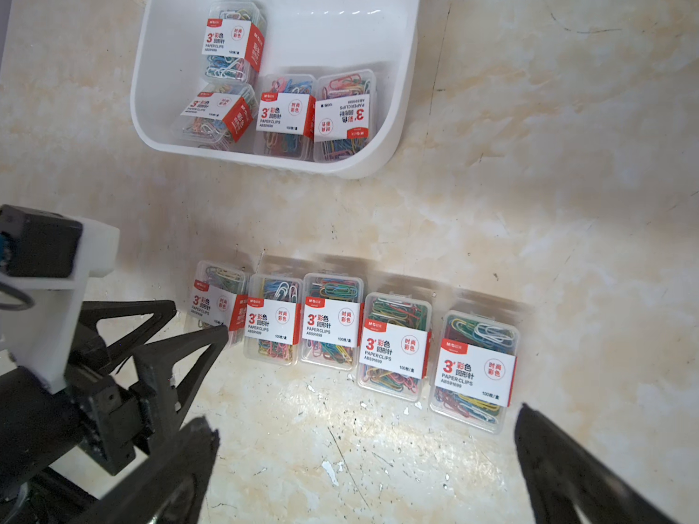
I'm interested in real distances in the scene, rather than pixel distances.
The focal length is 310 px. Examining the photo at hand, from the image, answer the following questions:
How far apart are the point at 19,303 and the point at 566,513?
26.0cm

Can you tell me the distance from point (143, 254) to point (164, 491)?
35.2cm

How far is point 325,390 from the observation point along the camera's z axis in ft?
0.924

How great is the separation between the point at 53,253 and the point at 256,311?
0.135m

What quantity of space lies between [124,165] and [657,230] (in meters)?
0.515

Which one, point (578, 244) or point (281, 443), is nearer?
point (578, 244)

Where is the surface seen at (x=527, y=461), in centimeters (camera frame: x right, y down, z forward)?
(5.3, 5.5, 9.0)

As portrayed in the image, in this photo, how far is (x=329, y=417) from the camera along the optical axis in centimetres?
27.9

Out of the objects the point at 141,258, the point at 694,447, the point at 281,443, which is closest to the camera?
the point at 694,447

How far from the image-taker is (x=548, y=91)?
8.87 inches

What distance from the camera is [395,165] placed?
0.266 metres

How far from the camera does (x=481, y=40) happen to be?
0.244 meters

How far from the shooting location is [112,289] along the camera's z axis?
382 millimetres

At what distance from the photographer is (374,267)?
269 millimetres

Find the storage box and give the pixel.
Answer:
[288,162]

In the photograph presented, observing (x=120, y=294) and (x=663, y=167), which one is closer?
(x=663, y=167)

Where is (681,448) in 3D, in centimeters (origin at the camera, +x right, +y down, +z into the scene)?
(21.2, 11.1, 19.0)

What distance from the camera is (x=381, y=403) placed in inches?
10.35
